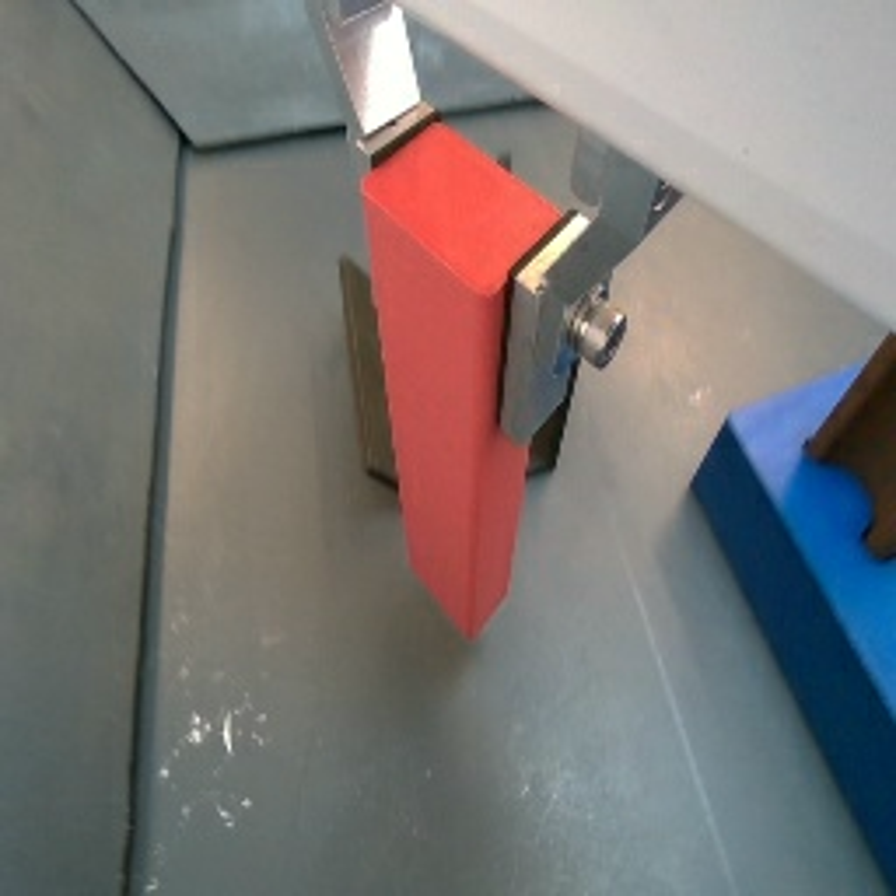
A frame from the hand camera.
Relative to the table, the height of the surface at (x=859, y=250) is 227 mm.
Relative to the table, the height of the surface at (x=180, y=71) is 36 mm.
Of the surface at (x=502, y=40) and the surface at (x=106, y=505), the surface at (x=106, y=505) is lower.
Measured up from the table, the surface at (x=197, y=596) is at 0 mm.
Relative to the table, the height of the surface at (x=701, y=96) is 231 mm.
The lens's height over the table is 266 mm.
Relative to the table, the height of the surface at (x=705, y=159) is 226 mm.
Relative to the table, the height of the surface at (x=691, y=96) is 231 mm.
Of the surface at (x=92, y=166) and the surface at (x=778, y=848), the surface at (x=92, y=166) is higher.
